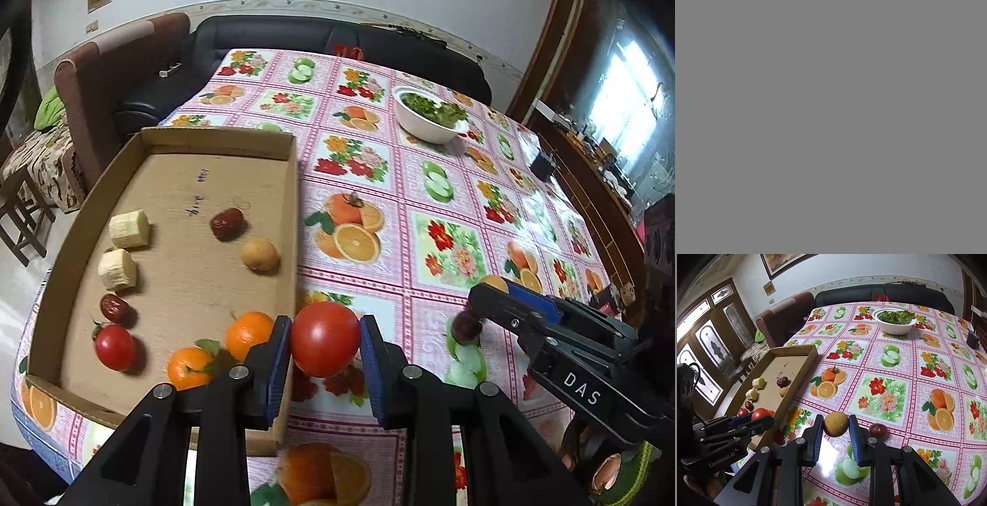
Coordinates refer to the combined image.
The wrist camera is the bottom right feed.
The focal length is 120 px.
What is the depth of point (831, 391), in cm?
24.8
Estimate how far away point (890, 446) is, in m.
0.15
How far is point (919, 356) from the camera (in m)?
0.24
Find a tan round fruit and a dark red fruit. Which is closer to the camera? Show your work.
Tan round fruit: at (836, 424), depth ≈ 10.8 cm
Dark red fruit: at (878, 430), depth ≈ 15.1 cm
Depths: 10.8 < 15.1
Answer: tan round fruit
